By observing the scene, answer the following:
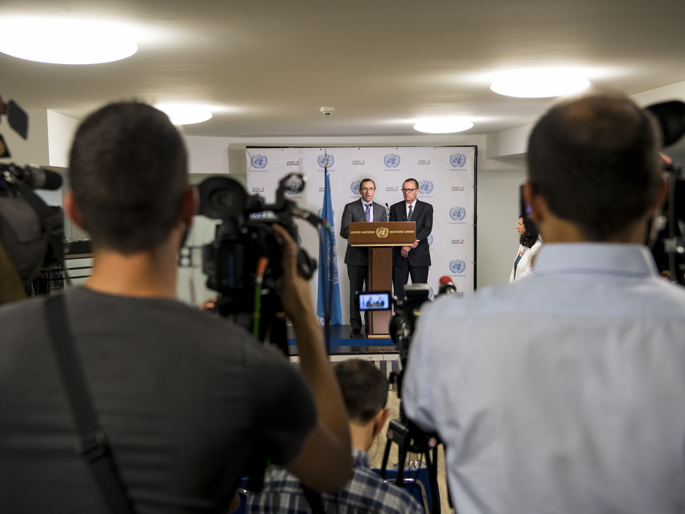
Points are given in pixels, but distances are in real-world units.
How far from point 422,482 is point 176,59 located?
3038mm

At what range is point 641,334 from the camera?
2.45ft

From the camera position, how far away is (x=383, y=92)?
4.93 meters

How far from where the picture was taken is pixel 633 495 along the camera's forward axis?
0.75 metres

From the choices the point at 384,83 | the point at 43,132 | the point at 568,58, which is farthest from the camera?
the point at 43,132

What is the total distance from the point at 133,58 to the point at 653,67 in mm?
3684

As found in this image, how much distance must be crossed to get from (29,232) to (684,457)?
119 cm

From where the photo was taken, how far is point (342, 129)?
24.6ft

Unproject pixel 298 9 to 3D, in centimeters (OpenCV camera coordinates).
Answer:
(-22, -122, 277)

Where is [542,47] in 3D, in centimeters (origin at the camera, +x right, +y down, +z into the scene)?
(125, -131, 353)

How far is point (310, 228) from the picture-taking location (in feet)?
24.6

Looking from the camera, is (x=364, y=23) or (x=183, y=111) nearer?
(x=364, y=23)

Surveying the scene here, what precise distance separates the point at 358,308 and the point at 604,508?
1183 millimetres

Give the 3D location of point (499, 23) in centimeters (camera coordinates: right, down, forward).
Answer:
(85, -126, 305)

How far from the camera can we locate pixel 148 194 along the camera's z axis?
0.73 m

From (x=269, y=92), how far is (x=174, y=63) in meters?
1.17

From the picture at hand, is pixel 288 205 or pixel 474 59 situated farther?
pixel 474 59

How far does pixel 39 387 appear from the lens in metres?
0.69

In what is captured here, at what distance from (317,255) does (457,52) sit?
15.4 ft

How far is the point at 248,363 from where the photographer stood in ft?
2.33

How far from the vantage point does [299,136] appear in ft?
26.6

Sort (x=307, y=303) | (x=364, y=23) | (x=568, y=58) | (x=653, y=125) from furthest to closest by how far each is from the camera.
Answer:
(x=568, y=58)
(x=364, y=23)
(x=307, y=303)
(x=653, y=125)

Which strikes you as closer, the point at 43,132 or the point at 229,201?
the point at 229,201
